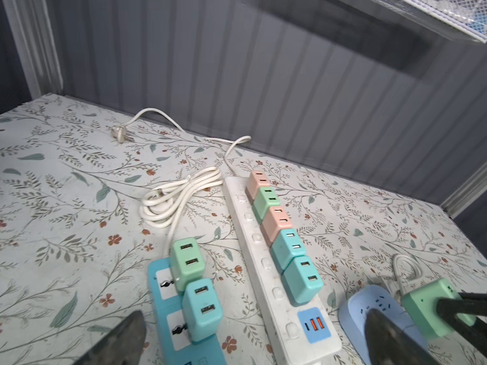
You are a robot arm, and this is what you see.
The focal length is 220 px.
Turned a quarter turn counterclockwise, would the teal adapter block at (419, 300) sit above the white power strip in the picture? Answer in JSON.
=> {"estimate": "yes"}
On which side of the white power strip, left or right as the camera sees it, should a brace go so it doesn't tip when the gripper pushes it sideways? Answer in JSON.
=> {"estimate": "right"}
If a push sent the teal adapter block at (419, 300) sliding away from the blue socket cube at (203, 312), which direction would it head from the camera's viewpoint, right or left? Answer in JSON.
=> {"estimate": "right"}
